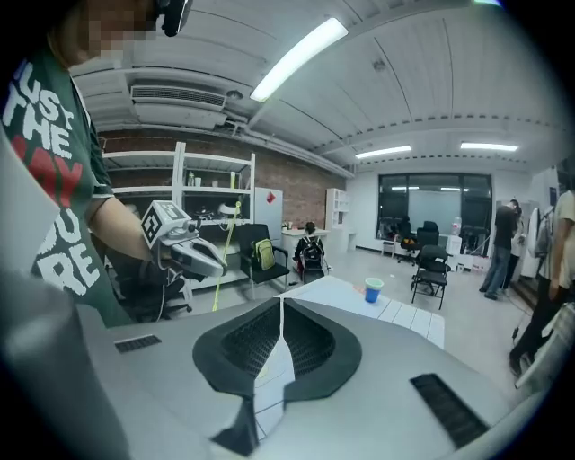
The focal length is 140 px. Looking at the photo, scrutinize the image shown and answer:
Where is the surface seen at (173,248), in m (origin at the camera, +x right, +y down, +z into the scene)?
(-0.191, 0.029, 0.197)

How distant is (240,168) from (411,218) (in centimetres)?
472.5

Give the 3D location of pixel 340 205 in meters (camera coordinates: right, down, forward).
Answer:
(1.760, -0.816, 3.998)

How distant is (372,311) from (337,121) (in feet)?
9.566

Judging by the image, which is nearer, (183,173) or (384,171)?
(183,173)

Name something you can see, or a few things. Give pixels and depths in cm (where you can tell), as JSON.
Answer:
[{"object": "cup", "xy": [374, 289], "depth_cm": 44.7}, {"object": "stick", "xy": [230, 232]}]

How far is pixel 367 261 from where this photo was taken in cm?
311.4

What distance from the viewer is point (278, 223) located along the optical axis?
2.278 m

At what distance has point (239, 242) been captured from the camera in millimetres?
1660

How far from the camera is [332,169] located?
3.659 m

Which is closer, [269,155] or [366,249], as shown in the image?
[269,155]

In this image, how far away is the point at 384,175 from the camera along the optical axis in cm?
369.3

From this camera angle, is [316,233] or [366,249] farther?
[366,249]

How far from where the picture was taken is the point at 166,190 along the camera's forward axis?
1.221m

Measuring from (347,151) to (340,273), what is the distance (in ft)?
10.208

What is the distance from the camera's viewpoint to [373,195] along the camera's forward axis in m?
3.952

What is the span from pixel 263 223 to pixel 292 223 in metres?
1.273

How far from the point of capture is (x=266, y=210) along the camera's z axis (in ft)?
6.908
